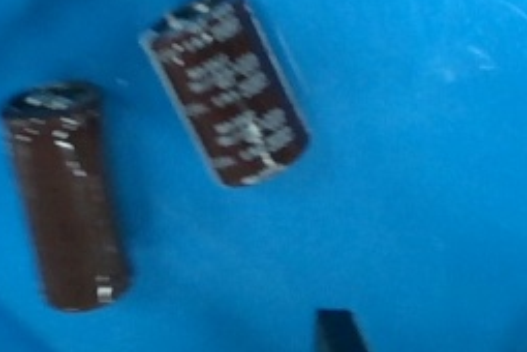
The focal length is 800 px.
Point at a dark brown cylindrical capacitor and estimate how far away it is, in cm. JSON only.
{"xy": [52, 121], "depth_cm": 21.4}
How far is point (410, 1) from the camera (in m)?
0.217
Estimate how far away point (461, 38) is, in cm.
21.8
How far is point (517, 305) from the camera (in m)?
0.242
